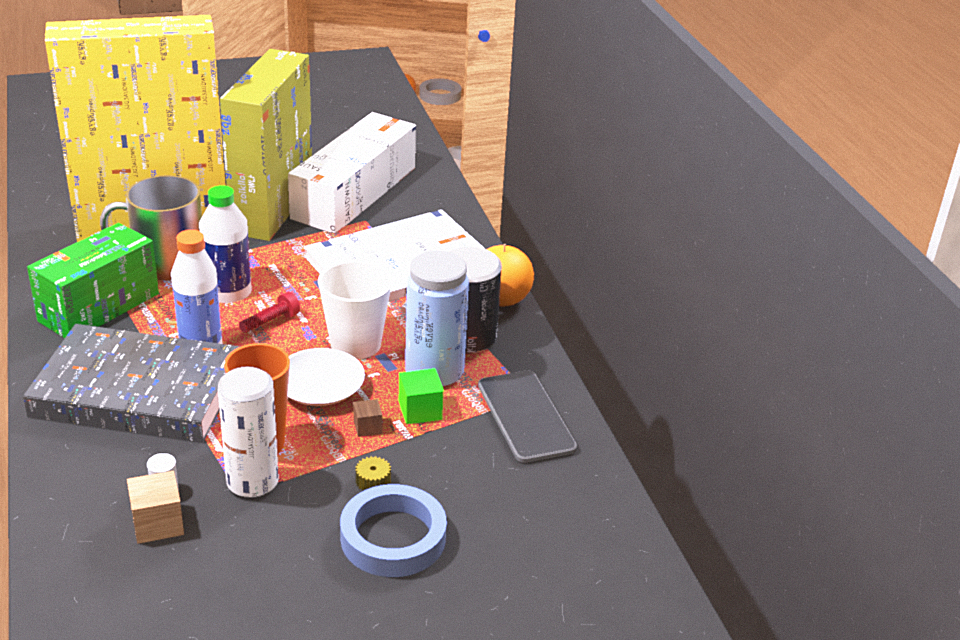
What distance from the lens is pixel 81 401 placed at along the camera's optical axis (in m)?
1.367

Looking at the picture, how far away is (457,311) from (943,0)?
4130mm

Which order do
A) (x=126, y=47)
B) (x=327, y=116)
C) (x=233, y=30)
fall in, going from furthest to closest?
1. (x=233, y=30)
2. (x=327, y=116)
3. (x=126, y=47)

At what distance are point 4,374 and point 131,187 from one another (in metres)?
1.351

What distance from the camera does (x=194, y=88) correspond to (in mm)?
1592

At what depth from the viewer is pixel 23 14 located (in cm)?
437.0

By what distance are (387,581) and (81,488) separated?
339mm

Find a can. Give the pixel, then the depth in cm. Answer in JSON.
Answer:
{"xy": [248, 431], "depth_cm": 124.6}

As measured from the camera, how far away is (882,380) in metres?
1.309

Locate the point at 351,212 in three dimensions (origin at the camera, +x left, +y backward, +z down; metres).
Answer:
(0.176, -1.746, -0.148)

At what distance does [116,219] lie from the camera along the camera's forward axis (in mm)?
1671

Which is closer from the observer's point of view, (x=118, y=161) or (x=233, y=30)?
(x=118, y=161)

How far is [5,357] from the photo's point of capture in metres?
2.824

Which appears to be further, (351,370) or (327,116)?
(327,116)

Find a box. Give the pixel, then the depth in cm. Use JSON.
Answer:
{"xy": [266, 137], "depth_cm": 162.1}

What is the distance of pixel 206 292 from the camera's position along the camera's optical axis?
1436 millimetres

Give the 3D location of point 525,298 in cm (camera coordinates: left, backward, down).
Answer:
(-5.8, -162.2, -2.7)

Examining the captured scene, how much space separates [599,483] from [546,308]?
1.006 metres

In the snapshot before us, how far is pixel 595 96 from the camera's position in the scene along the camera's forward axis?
1966mm
